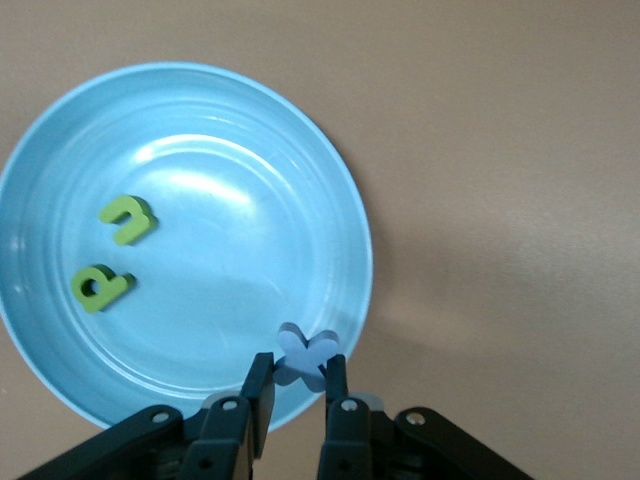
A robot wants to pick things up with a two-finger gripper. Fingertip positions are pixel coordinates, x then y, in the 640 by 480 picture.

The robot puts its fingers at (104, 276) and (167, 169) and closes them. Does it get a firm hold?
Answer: No

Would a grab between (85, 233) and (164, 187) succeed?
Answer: Yes

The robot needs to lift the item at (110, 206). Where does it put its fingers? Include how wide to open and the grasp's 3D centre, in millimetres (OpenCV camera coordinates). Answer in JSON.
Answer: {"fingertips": [[96, 241], [163, 197]], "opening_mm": 47, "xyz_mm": [-108, -14, 214]}

